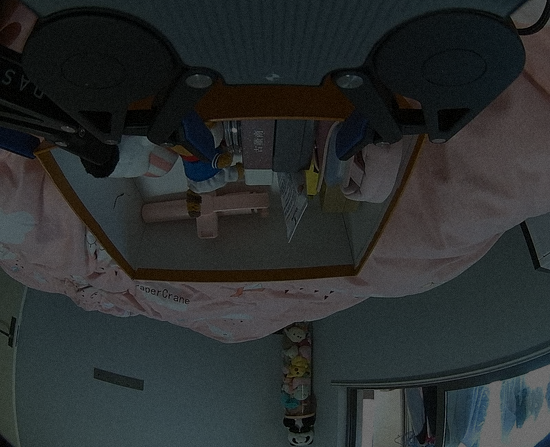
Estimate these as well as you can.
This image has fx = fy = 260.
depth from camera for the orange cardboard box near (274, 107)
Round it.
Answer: Roughly 0.14 metres from the viewpoint.
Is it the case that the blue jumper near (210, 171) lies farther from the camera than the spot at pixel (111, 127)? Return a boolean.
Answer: true
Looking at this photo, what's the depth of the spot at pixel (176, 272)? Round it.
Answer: 0.31 metres.
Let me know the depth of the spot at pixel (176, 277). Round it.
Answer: I'd say 0.30 metres.
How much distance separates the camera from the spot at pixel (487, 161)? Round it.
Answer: That's 0.14 metres.
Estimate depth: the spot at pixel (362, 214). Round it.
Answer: Estimated at 0.28 metres.
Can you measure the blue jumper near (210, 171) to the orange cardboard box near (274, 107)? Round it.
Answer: Looks like 0.12 metres.
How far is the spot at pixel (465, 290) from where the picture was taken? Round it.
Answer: Estimated at 1.03 metres.
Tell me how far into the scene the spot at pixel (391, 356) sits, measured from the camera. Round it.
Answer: 1.35 metres from the camera.
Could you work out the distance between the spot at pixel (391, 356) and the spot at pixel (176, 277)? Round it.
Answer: I'd say 1.58 metres.
